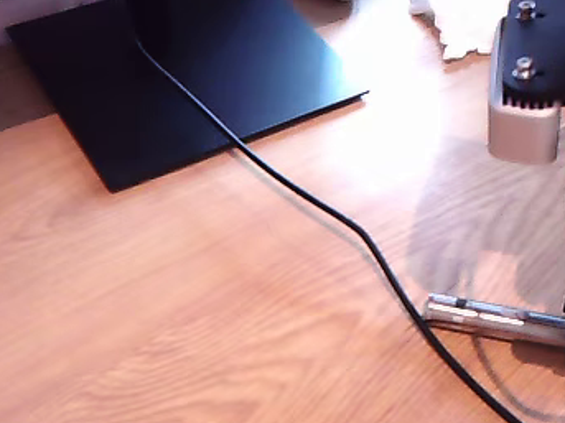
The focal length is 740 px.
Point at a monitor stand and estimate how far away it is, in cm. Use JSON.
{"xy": [219, 27], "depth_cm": 52.5}
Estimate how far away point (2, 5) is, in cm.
50.1
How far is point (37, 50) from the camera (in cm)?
49.6
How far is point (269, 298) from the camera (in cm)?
39.2
